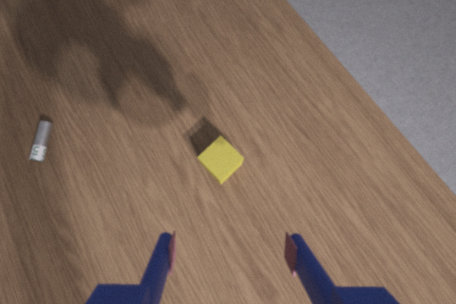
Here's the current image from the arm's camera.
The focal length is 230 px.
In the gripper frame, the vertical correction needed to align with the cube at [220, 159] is 2 centimeters up.
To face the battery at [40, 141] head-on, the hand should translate 22 centimeters to the left and 3 centimeters up.
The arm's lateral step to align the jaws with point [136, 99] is 11 centimeters to the left.
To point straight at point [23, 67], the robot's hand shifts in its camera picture up.
